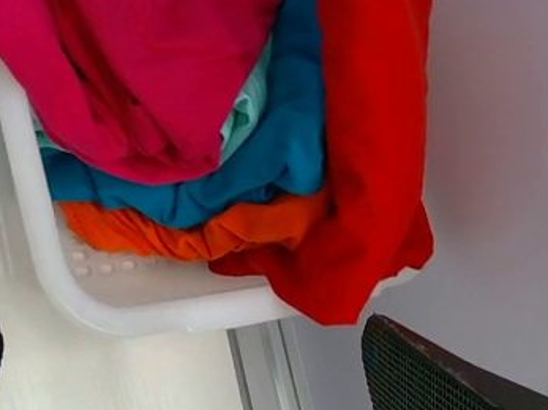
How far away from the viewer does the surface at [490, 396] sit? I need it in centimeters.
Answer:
~10 cm
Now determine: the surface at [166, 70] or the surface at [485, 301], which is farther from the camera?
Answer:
the surface at [485, 301]
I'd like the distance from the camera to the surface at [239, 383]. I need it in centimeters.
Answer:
~41 cm
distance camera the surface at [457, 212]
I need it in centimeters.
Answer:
~40 cm
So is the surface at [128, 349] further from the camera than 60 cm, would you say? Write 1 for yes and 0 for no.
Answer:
0
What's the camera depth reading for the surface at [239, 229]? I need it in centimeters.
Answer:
~33 cm
